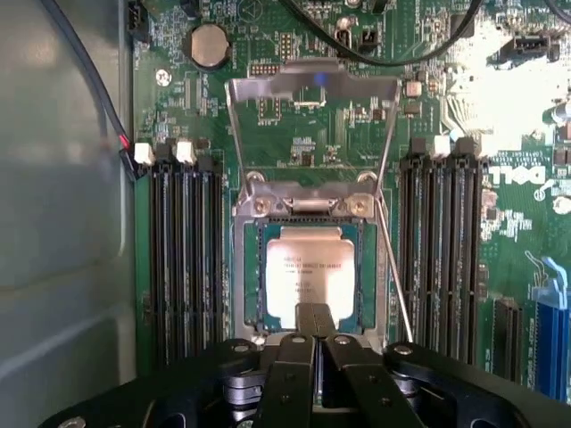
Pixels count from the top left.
Camera-to-spot at pixel 168,332 range?
[a] 0.10 m
[b] 0.18 m
b
Estimate the distance between the camera and the spot at pixel 527,269.
[a] 0.63 m
[b] 0.33 m
[c] 1.22 m
[d] 0.17 m
d
Can you tell how far the cpu @ 307,267 is from the camera?
[a] 0.11 m
[b] 0.17 m
b
how far apart the cpu @ 307,267 and the spot at pixel 568,322
[a] 0.17 m
[b] 0.12 m
b
